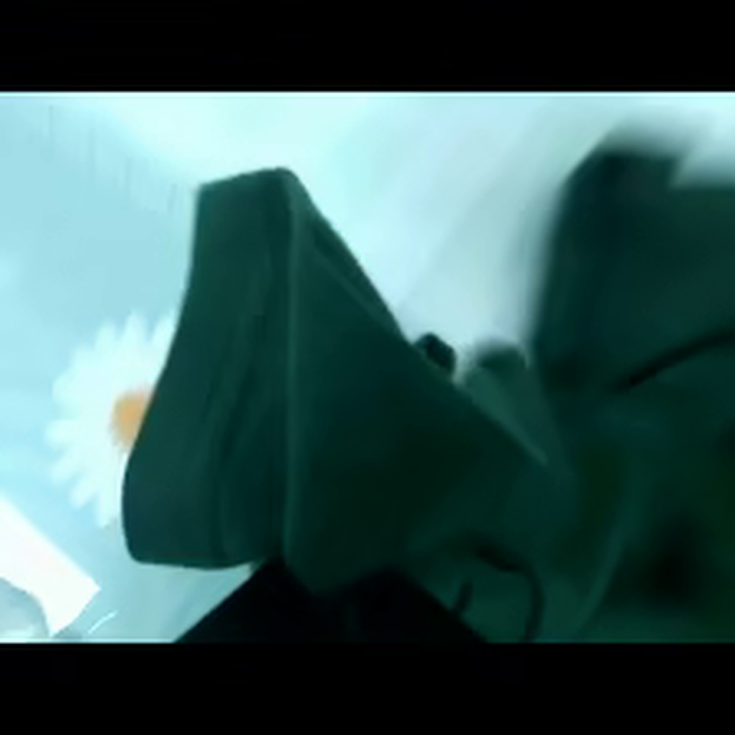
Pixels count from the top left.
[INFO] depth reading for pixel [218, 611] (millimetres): 143
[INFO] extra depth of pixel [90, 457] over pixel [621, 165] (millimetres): 78
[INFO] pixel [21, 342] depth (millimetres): 463
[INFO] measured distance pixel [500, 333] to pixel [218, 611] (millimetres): 266
